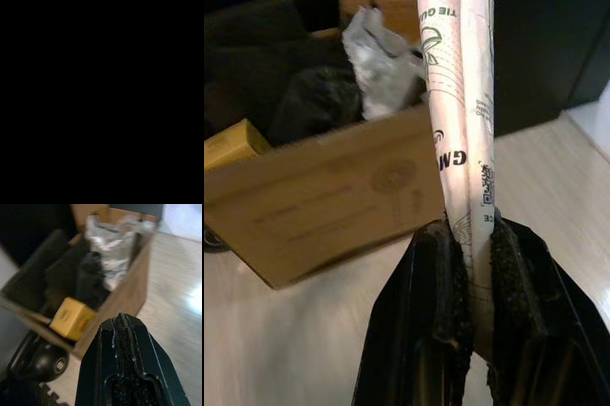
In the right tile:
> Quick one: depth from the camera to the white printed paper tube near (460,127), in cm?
8.5 centimetres
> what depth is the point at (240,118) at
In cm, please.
54.7 centimetres
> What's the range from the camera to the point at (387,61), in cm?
50.7 centimetres
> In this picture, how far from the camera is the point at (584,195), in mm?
860 millimetres
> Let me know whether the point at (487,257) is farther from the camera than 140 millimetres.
No
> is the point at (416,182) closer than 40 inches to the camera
Yes
